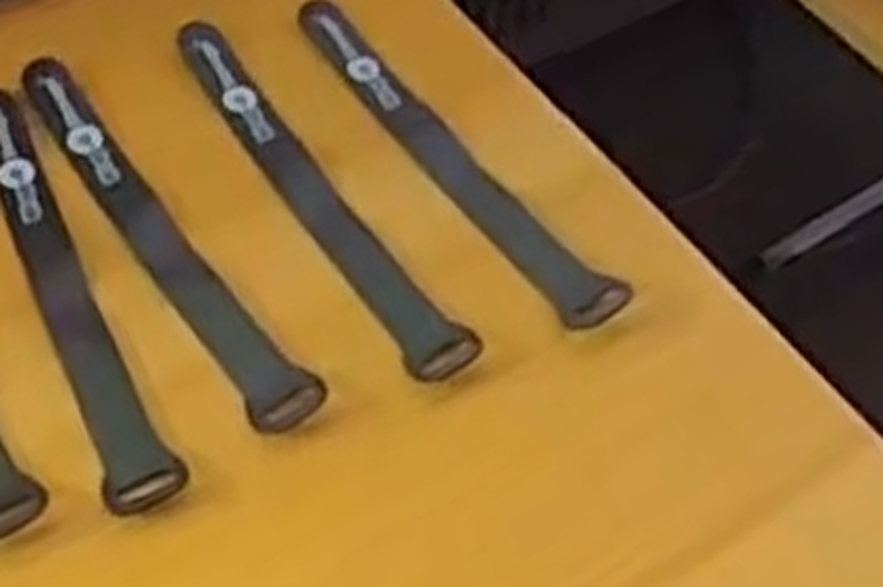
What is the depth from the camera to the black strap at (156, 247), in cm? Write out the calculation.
Edges: (22, 79), (304, 424)
True span across the line of sight ≈ 16.2 cm
Span in pixels = √((304 − 22)² + (424 − 79)²) = 446 px
Focal length ≈ 1560 px
Distance = focal length × true span / span in pixels = 1560 × 16.2 / 446 = 56.7 cm
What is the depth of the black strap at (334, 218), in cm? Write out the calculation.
Edges: (178, 41), (461, 374)
True span across the line of sight ≈ 16.5 cm
Span in pixels = √((461 − 178)² + (374 − 41)²) = 437 px
Distance = focal length × true span / span in pixels = 1560 × 16.5 / 437 = 58.9 cm
